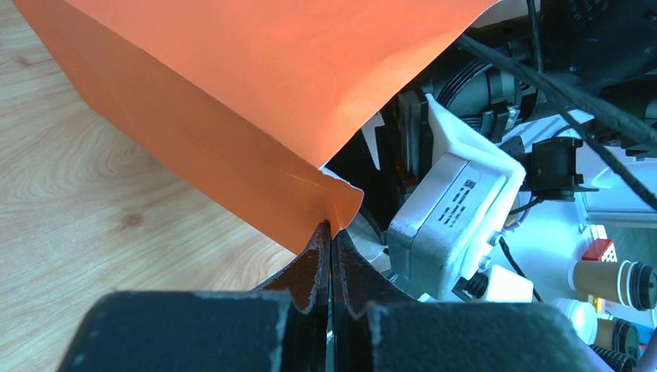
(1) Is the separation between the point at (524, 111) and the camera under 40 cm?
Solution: Yes.
